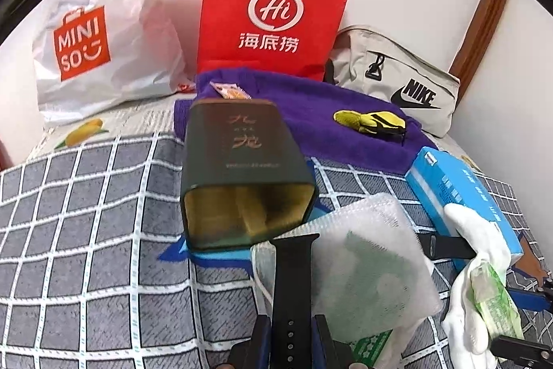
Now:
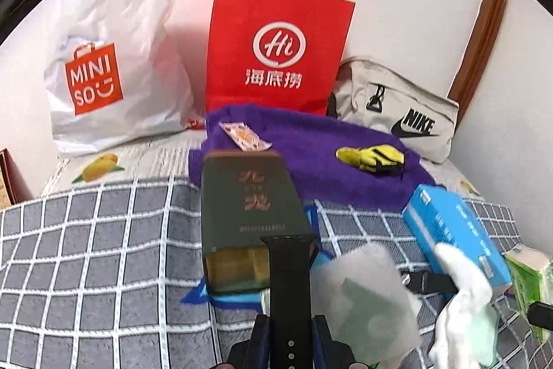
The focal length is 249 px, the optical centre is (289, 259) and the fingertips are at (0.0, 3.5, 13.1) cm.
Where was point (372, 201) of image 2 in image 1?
[373, 162]
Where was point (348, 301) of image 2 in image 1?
[352, 257]
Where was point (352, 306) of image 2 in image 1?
[357, 263]
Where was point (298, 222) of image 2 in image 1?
[295, 163]
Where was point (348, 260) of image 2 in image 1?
[350, 215]
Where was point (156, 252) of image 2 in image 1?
[133, 206]
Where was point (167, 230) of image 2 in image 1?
[147, 183]
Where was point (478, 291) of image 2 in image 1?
[496, 253]
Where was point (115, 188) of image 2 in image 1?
[96, 146]
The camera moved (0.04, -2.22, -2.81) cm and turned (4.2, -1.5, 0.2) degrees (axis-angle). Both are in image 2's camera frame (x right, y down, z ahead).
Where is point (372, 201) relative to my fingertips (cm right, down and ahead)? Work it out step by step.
Same point in image 1: (373, 162)
Lens distortion: too large to triangulate
Estimated depth ≈ 29.6 cm
Right of the camera ≈ 10.5 cm
Down from the camera ≈ -7.4 cm
Offset = (right, down, depth) - fingertips = (10.5, -7.4, 29.6) - (0.0, 3.5, 13.1) = (10.5, -10.9, 16.5) cm
Between the fingers? no
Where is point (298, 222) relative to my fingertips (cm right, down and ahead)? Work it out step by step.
Same point in image 1: (295, 163)
Lens distortion: too large to triangulate
Estimated depth ≈ 17.5 cm
Right of the camera = (x - centre x) · depth / focal length = (298 - 289) · 17.5 / 249 = 0.6 cm
Down from the camera = (y - centre y) · depth / focal length = (222 - 259) · 17.5 / 249 = -2.6 cm
Offset = (right, down, depth) - fingertips = (0.6, -2.6, 17.5) - (0.0, 3.5, 13.1) = (0.6, -6.1, 4.4) cm
Between the fingers? no
